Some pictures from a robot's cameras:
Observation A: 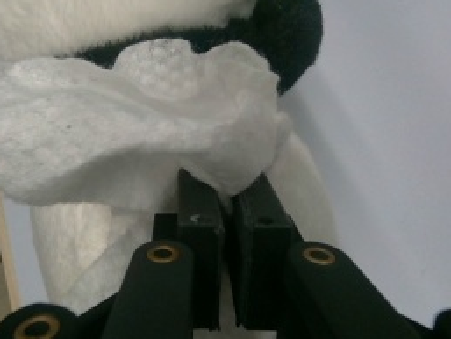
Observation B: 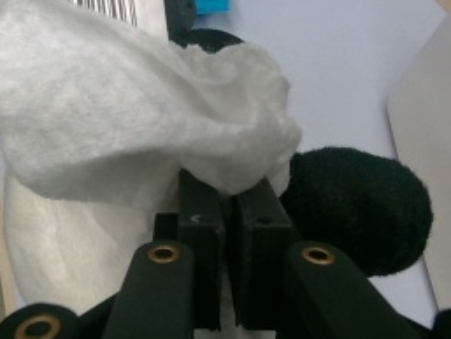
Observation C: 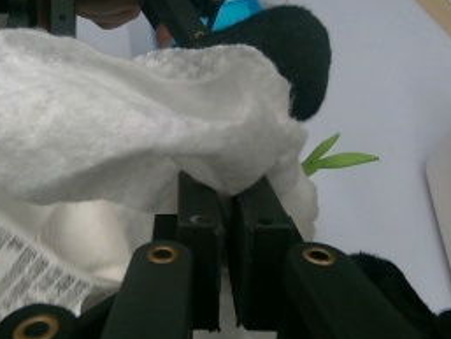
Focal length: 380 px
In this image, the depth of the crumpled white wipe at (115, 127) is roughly 7.9 cm.
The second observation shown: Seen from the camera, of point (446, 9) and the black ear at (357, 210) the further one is point (446, 9).
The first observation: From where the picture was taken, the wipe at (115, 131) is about 8.1 cm away.
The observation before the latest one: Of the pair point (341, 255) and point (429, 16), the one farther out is point (429, 16).
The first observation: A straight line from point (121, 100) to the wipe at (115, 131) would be 0.8 cm long.
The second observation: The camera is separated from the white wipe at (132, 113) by 8.1 cm.
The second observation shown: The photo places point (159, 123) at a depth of 8.1 cm.
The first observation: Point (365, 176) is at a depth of 24.1 cm.
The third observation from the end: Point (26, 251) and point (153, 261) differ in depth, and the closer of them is point (153, 261).
